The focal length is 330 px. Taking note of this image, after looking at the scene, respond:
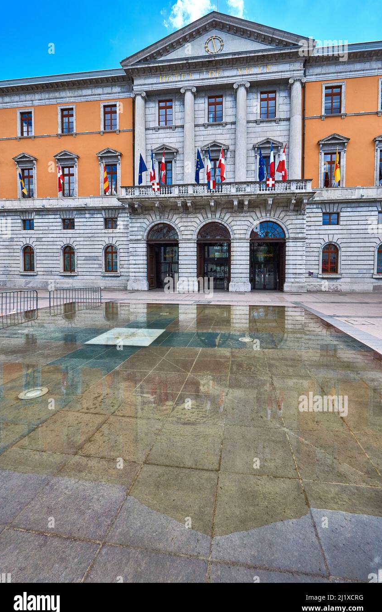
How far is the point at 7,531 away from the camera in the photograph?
2859 mm

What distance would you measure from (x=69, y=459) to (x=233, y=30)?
3519cm

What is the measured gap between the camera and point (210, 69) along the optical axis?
2870 cm

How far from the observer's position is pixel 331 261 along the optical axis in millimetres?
29033

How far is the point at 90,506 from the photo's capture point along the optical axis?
3.16 metres

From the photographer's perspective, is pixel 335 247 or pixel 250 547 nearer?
pixel 250 547

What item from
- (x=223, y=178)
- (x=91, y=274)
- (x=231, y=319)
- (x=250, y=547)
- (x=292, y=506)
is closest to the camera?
(x=250, y=547)

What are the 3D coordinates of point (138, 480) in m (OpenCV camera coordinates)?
(-0.57, 1.89, 3.52)

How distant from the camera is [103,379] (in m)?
6.62

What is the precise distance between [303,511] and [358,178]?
31.0 meters

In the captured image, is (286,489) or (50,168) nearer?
(286,489)

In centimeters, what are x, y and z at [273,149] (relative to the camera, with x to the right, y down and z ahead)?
(716, -1364, 2859)

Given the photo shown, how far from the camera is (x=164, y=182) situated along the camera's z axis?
2812 cm

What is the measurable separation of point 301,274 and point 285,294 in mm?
3321

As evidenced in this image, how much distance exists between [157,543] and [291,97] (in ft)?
108

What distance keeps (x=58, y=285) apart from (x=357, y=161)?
97.5 ft

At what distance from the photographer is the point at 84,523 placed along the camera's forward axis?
295 cm

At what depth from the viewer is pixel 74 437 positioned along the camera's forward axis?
14.4 ft

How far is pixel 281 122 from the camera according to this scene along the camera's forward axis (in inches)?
1121

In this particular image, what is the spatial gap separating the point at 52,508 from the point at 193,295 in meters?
22.3

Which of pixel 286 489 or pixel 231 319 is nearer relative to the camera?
pixel 286 489

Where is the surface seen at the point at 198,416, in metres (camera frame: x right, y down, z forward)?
(0.11, 1.70, 5.03)

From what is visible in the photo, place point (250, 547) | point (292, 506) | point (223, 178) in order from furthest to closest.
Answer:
1. point (223, 178)
2. point (292, 506)
3. point (250, 547)
